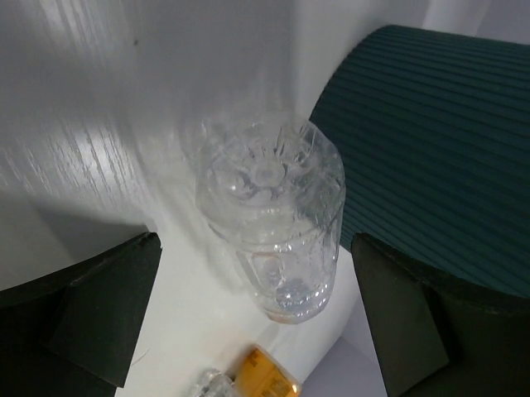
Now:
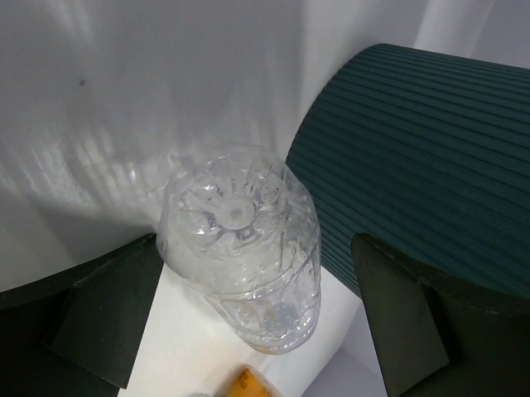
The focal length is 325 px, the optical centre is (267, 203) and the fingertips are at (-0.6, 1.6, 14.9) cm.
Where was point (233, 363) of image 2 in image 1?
[244, 342]
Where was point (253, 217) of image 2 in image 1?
[283, 178]
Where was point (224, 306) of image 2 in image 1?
[254, 261]
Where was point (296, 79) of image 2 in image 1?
[316, 56]
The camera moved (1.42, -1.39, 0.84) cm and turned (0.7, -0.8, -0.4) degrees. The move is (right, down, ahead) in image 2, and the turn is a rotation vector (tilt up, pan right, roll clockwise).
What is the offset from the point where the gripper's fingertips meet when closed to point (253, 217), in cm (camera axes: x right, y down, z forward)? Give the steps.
In image 1: (283, 178)
Lens distortion: small
Corrected for the turn = (283, 178) rotated by (-0.7, 0.8, 0.4) degrees = (288, 182)
Parallax in x = 288 - 253 = 35 px
Pixels from centre = 288 - 267 = 21 px
Depth = (focal length * move right - pixels from centre * move ahead) / parallax = (325 * 1.42 - 21 * 0.84) / 35 = (461.5 - 17.64) / 35 = 443.86 / 35 = 12.7 cm
Right of the camera = (x - centre x) * depth / focal length = (253 - 267) * 12.7 / 325 = -0.5 cm
Down from the camera = (y - centre y) * depth / focal length = (217 - 203) * 12.7 / 325 = 0.5 cm
Offset = (right, down, depth) - fingertips = (-0.5, 0.5, 12.7) - (-0.6, 1.6, 14.9) = (0.1, -1.1, -2.2) cm
Between the fingers? no
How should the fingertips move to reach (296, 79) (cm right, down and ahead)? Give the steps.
In image 1: (316, 56)
Lens distortion: small
Corrected for the turn = (316, 56) rotated by (-0.7, 0.8, 0.4) degrees = (321, 61)
Parallax in x = 321 - 296 = 25 px
Pixels from centre = 321 - 267 = 54 px
Depth = (focal length * move right - pixels from centre * move ahead) / parallax = (325 * 1.42 - 54 * 0.84) / 25 = (461.5 - 45.36) / 25 = 416.14 / 25 = 16.6 cm
Right of the camera = (x - centre x) * depth / focal length = (296 - 267) * 16.6 / 325 = 1.5 cm
Down from the camera = (y - centre y) * depth / focal length = (79 - 203) * 16.6 / 325 = -6.3 cm
Offset = (right, down, depth) - fingertips = (1.5, -6.3, 16.6) - (-0.6, 1.6, 14.9) = (2.1, -7.9, 1.7) cm
Between the fingers? no
